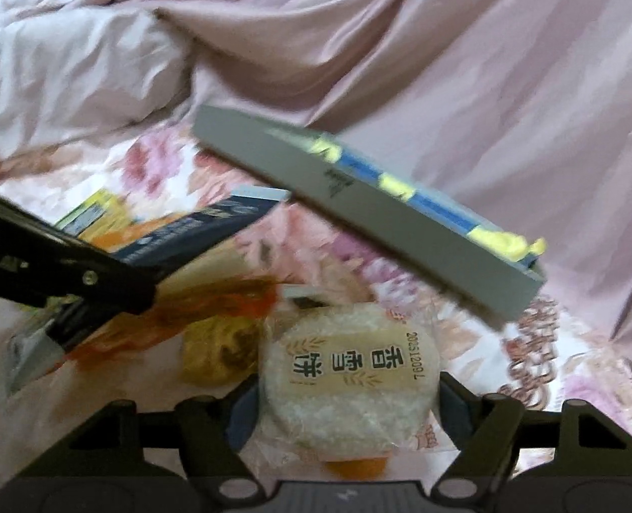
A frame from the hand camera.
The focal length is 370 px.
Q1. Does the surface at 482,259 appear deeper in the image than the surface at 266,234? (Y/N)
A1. N

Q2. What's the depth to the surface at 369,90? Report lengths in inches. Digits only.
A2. 21.9

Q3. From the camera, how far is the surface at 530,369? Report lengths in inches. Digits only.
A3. 8.9

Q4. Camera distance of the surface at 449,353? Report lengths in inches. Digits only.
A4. 9.8

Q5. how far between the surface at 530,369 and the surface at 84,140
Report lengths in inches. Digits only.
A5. 20.3

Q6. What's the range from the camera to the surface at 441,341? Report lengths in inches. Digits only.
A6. 9.9

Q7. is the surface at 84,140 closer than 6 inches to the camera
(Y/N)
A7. N

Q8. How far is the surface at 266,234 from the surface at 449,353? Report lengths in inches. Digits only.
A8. 7.0

